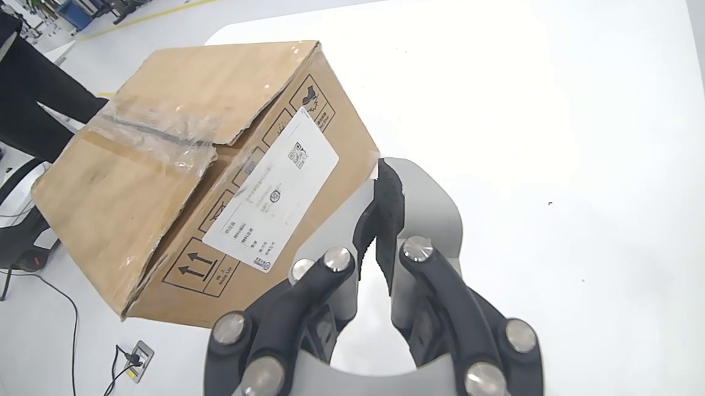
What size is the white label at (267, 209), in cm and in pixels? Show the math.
True size ≈ 12.2 cm
Edges: (233, 257), (322, 135)
Size in the image = √((322 - 233)² + (257 - 135)²) = 151 px
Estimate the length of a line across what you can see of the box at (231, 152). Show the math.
True size ≈ 23.2 cm
Edges: (99, 292), (323, 56)
Size in the image = √((323 - 99)² + (292 - 56)²) = 325 px
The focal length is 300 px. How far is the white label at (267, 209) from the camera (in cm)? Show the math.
Depth = focal length · true size / size in the image = 300 · 12.2 / 151 = 24.2 cm
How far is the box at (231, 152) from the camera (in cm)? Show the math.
Depth = focal length · true size / size in the image = 300 · 23.2 / 325 = 21.4 cm
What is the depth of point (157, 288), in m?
0.181
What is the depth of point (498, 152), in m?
0.317
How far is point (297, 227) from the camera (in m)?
0.263
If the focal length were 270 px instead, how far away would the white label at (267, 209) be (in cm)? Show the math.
Depth = focal length · true size / size in the image = 270 · 12.2 / 151 = 21.8 cm
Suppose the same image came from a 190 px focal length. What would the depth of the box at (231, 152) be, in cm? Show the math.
Depth = focal length · true size / size in the image = 190 · 23.2 / 325 = 13.6 cm
